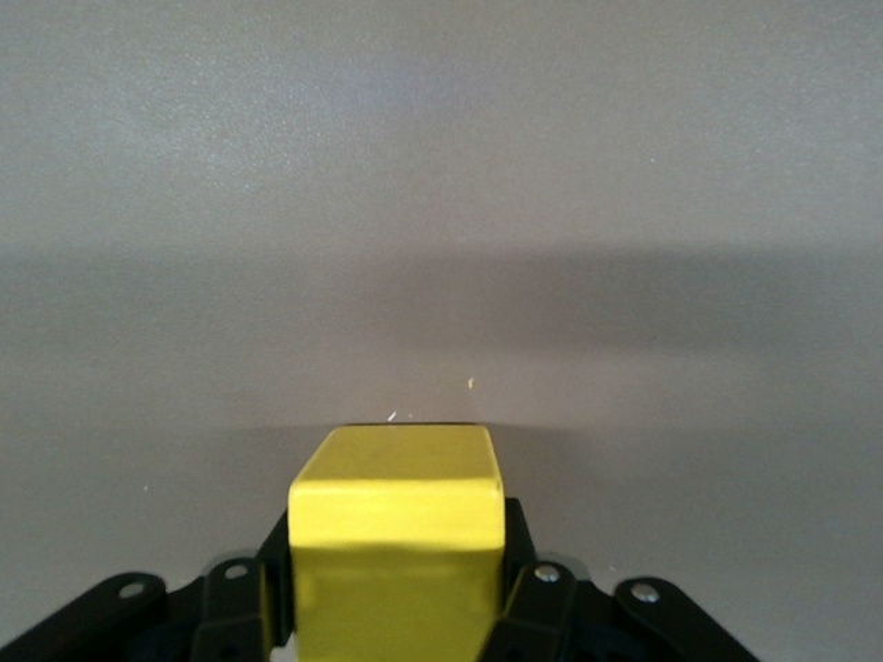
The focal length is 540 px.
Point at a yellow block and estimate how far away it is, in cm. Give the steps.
Position in the image: (396, 527)
Endpoints: (290, 543), (504, 543)
Apparent size = 504 - 290 = 214 px
Physical size ≈ 4.9 cm
Depth = focal length × physical size / apparent size = 540 × 4.9 / 214 = 12.4 cm
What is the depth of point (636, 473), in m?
0.179
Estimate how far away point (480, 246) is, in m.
0.162
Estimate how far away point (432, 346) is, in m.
0.170
